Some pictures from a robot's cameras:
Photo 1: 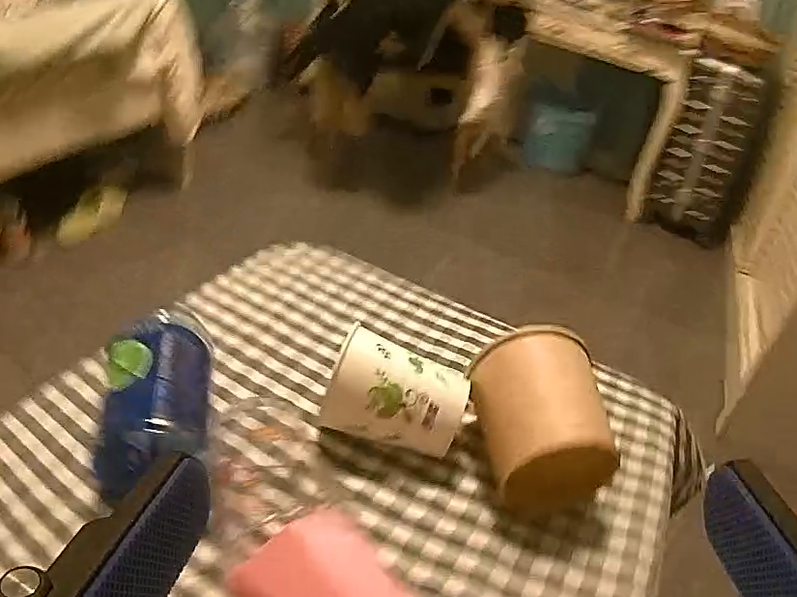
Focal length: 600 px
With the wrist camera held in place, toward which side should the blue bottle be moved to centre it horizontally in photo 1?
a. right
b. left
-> a. right
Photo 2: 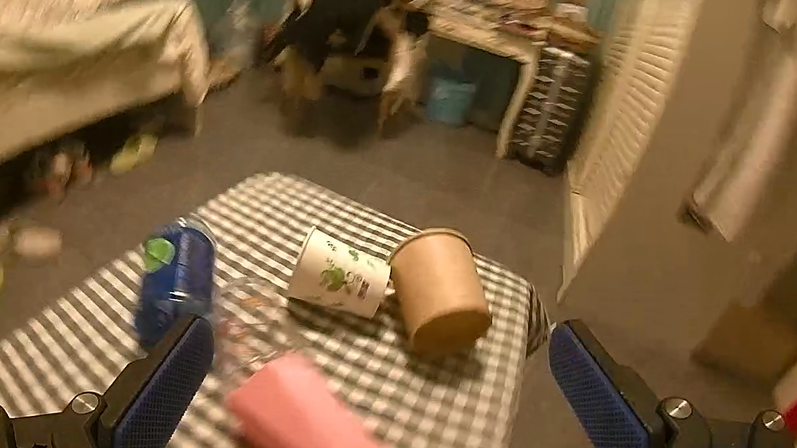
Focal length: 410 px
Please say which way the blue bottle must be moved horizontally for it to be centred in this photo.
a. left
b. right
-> b. right
